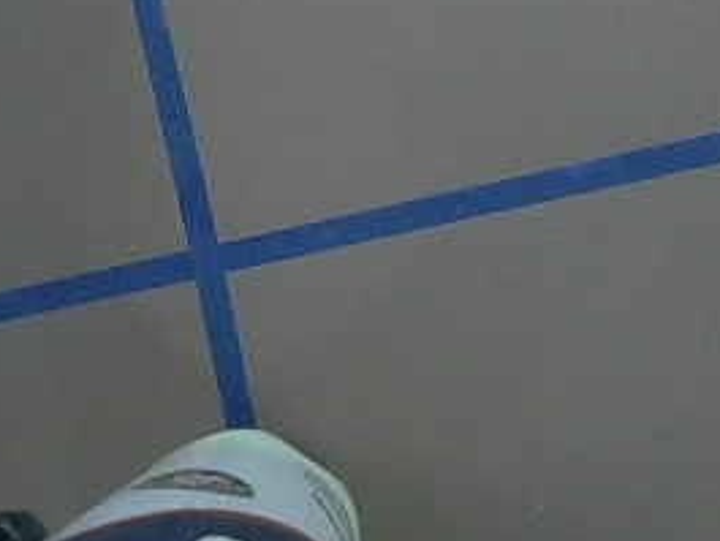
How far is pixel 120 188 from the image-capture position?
16.48 inches

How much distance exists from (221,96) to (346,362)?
0.10 metres

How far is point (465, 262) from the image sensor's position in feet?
1.35

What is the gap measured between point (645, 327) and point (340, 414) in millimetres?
102

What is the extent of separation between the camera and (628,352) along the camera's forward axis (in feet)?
1.34

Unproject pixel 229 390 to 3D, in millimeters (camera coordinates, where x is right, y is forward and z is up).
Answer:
(-43, 416, -39)

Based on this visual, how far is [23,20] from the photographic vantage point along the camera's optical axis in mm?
421

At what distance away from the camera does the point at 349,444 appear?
0.41m

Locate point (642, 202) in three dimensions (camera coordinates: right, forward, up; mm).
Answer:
(91, 409, 22)

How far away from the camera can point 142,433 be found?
0.42 metres

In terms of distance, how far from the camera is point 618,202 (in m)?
0.41

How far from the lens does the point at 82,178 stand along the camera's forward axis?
16.51 inches

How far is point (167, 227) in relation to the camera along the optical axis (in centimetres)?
41.7

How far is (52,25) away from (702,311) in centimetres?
23.4

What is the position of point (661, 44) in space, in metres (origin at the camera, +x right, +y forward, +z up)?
(0.097, 0.409, 0.073)

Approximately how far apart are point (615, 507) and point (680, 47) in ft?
0.49

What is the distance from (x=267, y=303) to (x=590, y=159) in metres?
0.12
